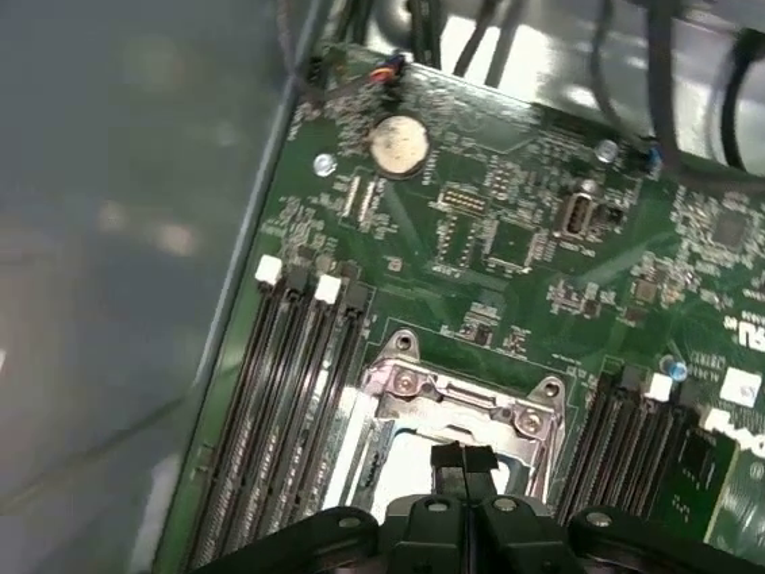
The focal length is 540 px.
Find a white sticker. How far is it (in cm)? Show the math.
Pixel: (739, 388)
Edge pixels: (723, 382), (758, 392)
Apparent size = sqrt((758 - 723)**2 + (392 - 382)**2) = 36 px
Physical size ~ 1.4 cm
Depth = focal length * physical size / apparent size = 540 * 1.4 / 36 = 21.0 cm
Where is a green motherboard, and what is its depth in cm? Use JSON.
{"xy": [484, 223], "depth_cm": 19.5}
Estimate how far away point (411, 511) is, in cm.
11.1
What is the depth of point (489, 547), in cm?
10.2
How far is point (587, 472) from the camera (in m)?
0.196
